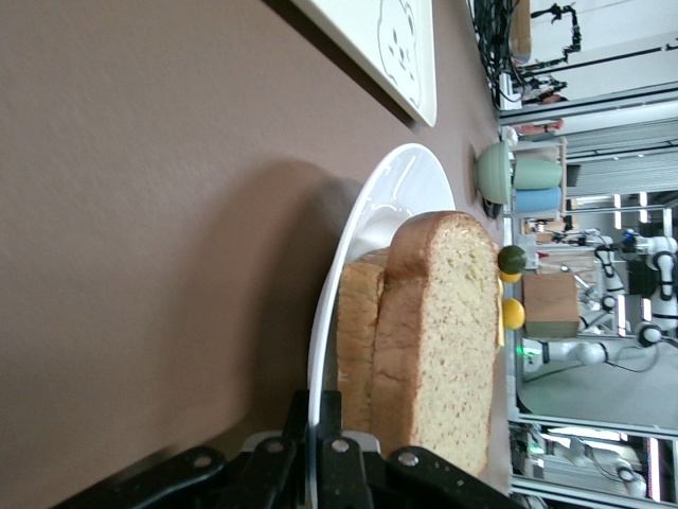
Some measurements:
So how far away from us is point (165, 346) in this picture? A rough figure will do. approximately 0.12 m
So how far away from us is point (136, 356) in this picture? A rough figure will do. approximately 0.11 m
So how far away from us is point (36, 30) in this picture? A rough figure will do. approximately 0.09 m
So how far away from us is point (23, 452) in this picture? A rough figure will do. approximately 0.09 m
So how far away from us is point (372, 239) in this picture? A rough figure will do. approximately 0.22 m
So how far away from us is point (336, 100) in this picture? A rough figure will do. approximately 0.23 m
